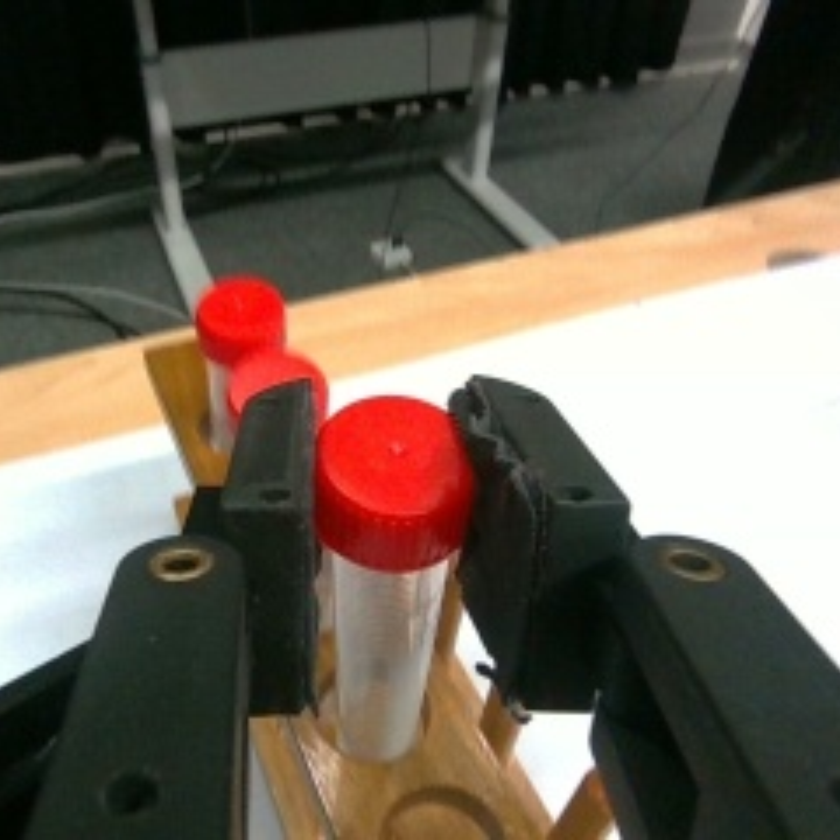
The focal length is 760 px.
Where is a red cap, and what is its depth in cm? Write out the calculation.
Position in the image: (393, 474)
Opposite edges: (393, 397), (393, 572)
Span in the image = 572 - 397 = 175 px
True span ≈ 2.3 cm
Depth = focal length * true span / span in the image = 760 * 2.3 / 175 = 10.0 cm
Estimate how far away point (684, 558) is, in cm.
7.2
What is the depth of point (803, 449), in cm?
32.9
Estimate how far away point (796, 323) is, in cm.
39.8
